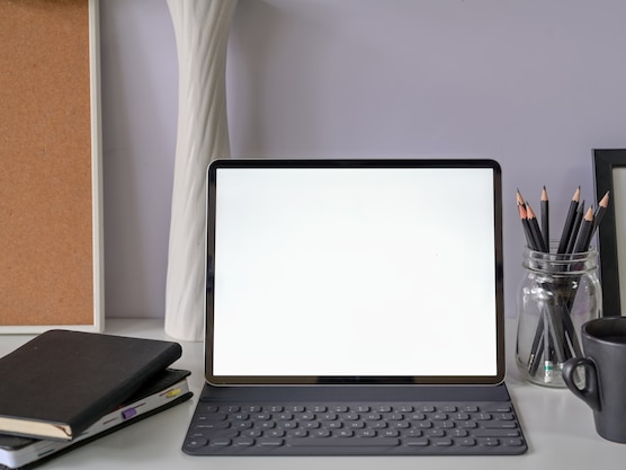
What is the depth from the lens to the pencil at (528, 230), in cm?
78.3
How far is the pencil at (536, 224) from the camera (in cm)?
77.9
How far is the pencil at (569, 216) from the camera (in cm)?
78.0
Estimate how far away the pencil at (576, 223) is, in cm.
77.9
